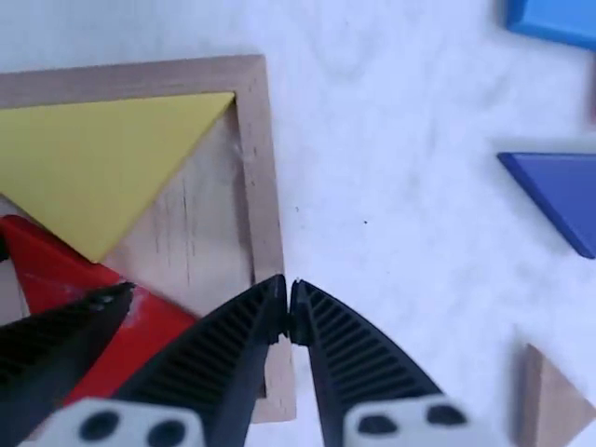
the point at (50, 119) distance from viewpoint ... 13.7cm
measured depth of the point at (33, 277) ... 14.6cm
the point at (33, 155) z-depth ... 13.8cm
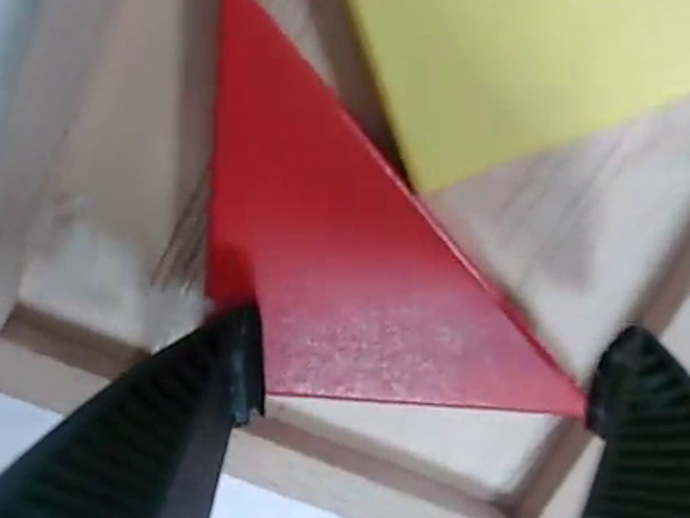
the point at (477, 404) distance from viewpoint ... 14.2cm
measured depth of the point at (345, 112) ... 12.2cm
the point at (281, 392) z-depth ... 13.7cm
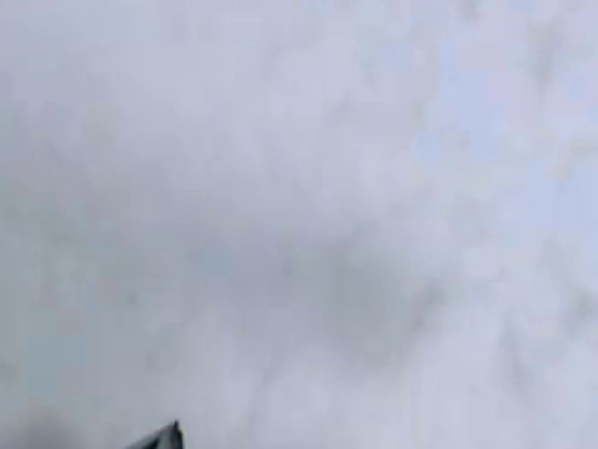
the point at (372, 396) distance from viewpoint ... 14.0cm
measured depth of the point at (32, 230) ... 12.0cm
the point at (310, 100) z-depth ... 13.4cm
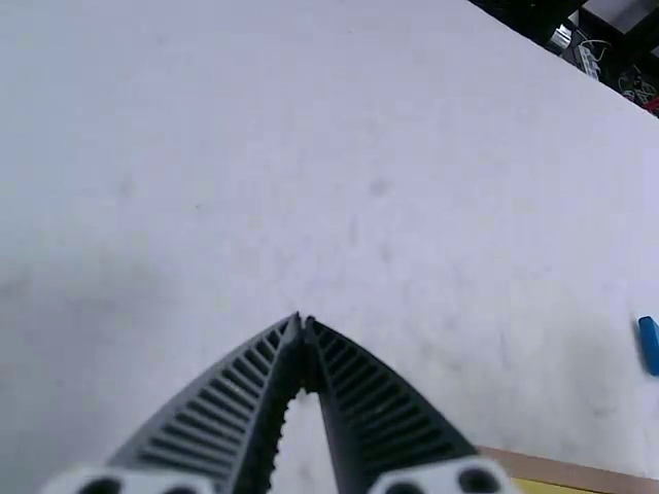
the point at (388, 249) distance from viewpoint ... 20.8cm
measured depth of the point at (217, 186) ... 18.5cm
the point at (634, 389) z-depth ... 24.1cm
